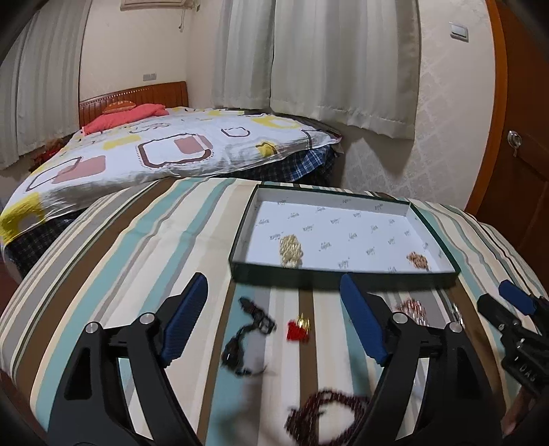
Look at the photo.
**Estimate the distance between the camera and the red-and-gold charm seen at x=299, y=329. Report lengths in inches. Digits only.**
7.2

**Please verify whether the lens is less than 4.9 in from the striped bedspread seen at x=137, y=247.**
no

**How far off is the point at x=440, y=232 from whoever took this picture, in inches? Digits only.**
14.0

**What's the camera depth reading for the point at x=186, y=300, in inches? Digits only.**
3.3

**Can you tell me which is farther away, the point at x=147, y=93 or the point at x=307, y=302?**
point at x=147, y=93

**Depth estimate for the point at x=313, y=192, please. Report lengths in inches. Digits only.**
15.5

